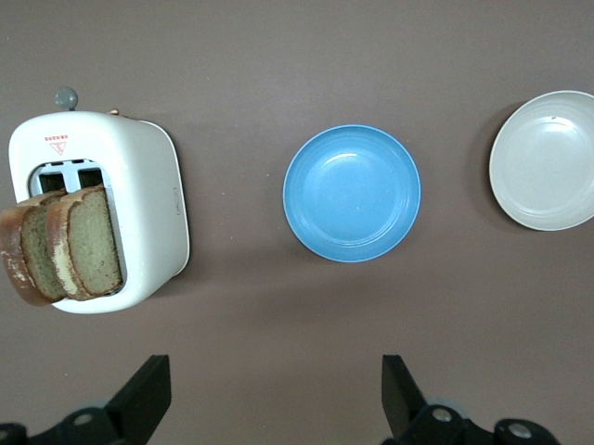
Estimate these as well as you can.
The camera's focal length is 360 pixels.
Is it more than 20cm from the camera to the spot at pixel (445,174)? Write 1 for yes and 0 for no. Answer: 1
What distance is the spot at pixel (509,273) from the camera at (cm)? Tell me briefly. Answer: 56.1cm from the camera.
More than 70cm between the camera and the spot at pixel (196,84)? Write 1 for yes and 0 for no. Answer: 0
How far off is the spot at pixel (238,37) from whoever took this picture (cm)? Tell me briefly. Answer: 50.1cm from the camera.
